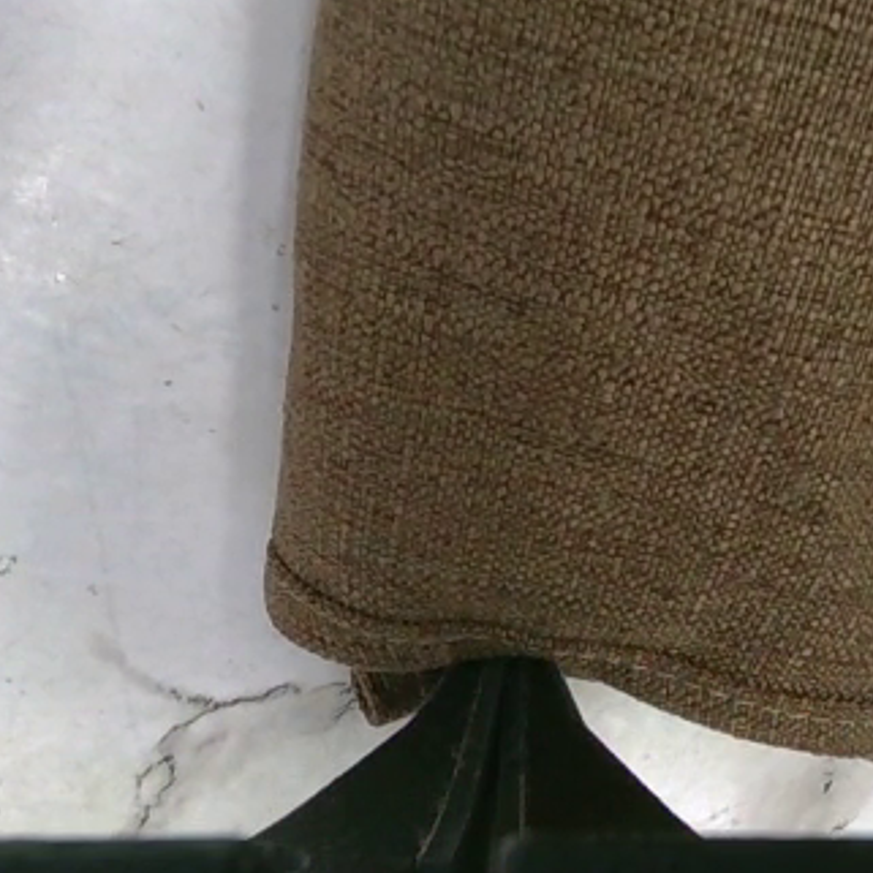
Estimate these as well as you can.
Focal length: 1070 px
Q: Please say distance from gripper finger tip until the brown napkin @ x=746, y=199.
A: approx. 3.0 inches
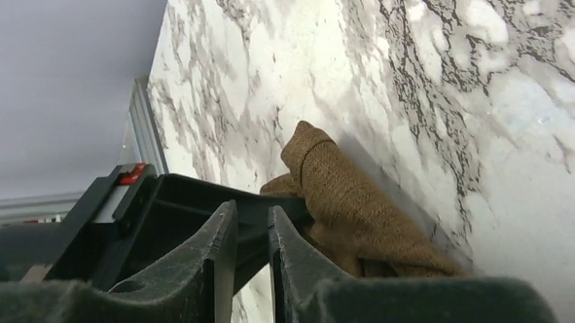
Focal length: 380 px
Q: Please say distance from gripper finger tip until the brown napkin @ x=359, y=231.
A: approx. 1.9 inches
